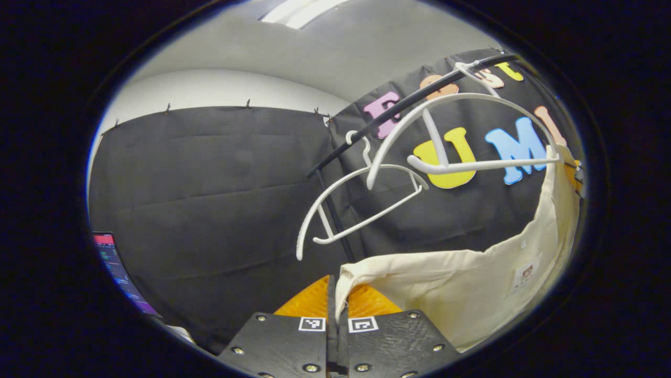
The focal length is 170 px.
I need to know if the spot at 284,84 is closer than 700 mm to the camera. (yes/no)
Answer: No
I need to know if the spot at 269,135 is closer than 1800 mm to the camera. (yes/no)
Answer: Yes
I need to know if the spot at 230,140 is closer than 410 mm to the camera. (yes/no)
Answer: No
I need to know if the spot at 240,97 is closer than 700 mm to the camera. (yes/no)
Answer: No
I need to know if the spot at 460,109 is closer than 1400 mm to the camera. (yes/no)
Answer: Yes
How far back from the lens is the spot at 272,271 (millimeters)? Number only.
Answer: 692
